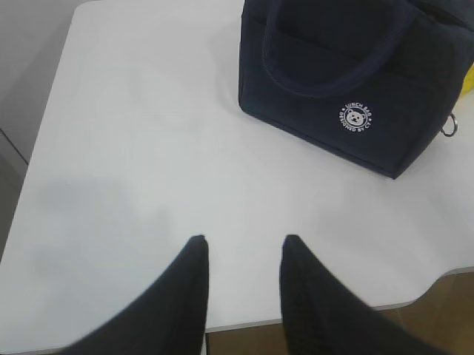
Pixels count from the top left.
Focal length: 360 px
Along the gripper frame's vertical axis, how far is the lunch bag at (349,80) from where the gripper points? Move 2.6 centimeters up.
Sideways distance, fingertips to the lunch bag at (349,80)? It comes to 10.2 centimeters right.
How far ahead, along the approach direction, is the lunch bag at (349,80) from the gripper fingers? 25.4 centimeters forward.
